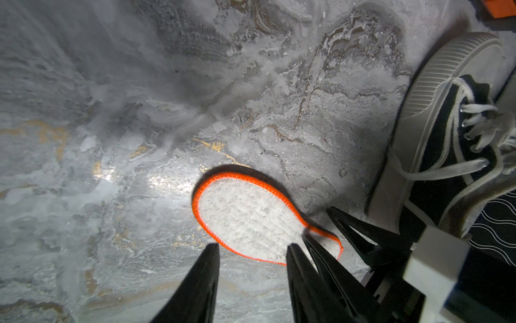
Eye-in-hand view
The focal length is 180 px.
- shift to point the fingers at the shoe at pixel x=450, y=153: 0.211 meters to the right, 0.001 meters up.
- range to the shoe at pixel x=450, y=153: 0.193 meters.
